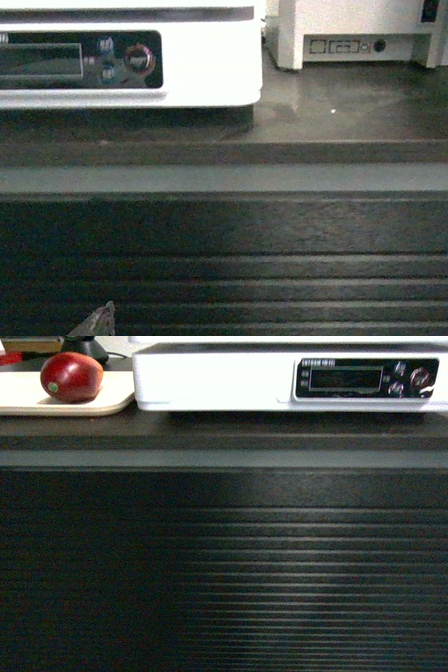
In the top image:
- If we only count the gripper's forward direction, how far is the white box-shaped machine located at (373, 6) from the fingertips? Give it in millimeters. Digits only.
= 407
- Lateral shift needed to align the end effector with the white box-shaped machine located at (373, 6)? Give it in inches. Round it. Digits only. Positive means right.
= +4
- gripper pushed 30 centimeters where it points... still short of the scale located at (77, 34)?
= nope
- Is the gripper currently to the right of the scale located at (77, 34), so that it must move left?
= yep
